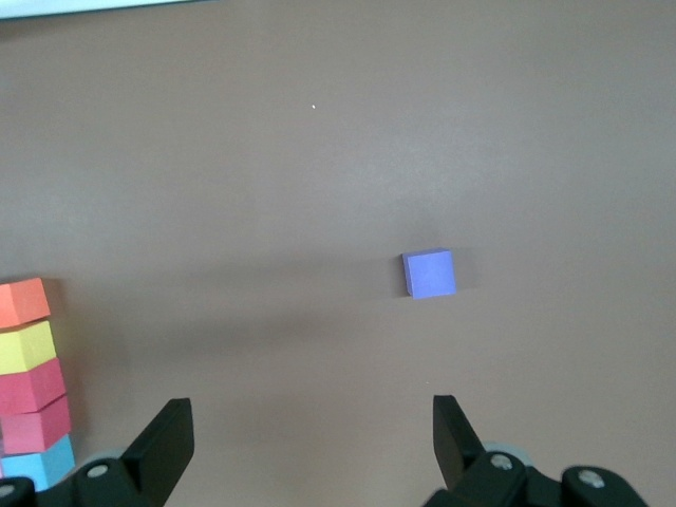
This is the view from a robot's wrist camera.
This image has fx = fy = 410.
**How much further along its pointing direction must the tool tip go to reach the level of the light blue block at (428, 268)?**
39.9cm

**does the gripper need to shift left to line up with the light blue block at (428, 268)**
no

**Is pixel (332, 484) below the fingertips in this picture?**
yes

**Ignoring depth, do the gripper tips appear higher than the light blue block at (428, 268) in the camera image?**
no

